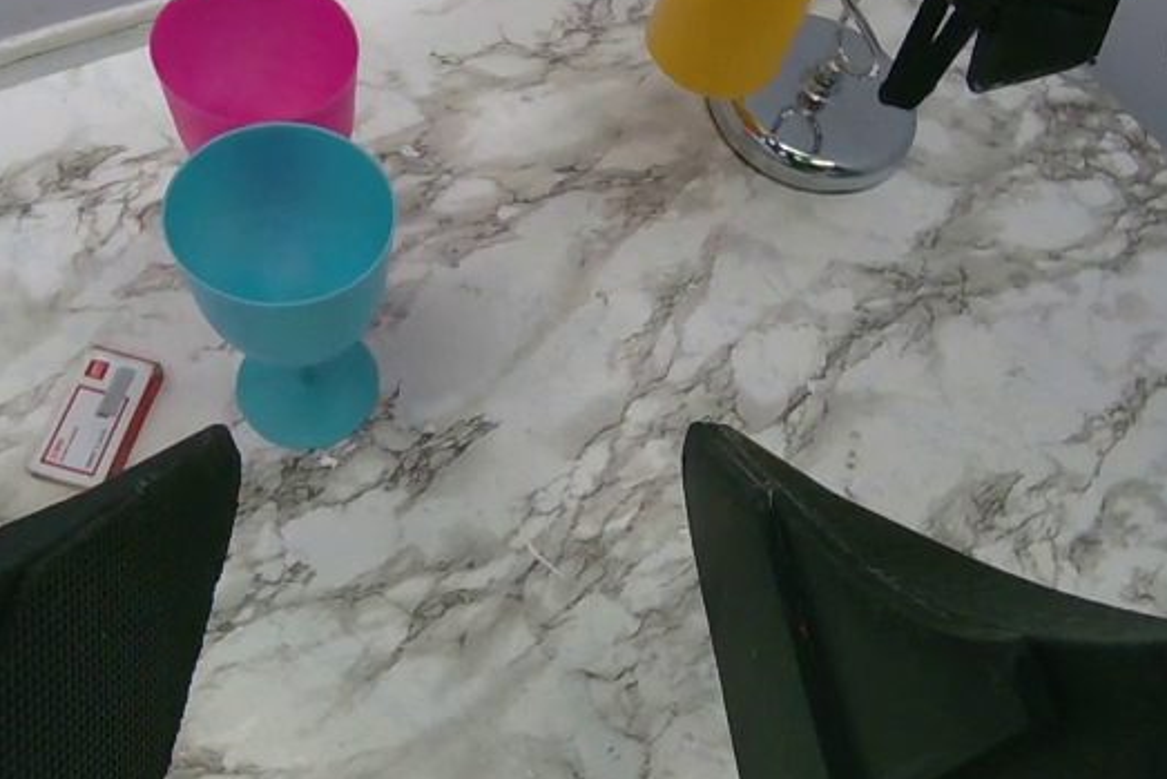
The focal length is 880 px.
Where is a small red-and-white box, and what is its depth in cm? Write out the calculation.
Pixel: (105, 400)
Opposite edges: (69, 482), (124, 352)
Apparent size = √((124 - 69)² + (482 - 352)²) = 141 px
Actual size ≈ 6.9 cm
Depth = focal length · actual size / apparent size = 880 · 6.9 / 141 = 43.1 cm
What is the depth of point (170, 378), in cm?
46.0
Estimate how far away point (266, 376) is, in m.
0.463
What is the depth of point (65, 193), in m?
0.501
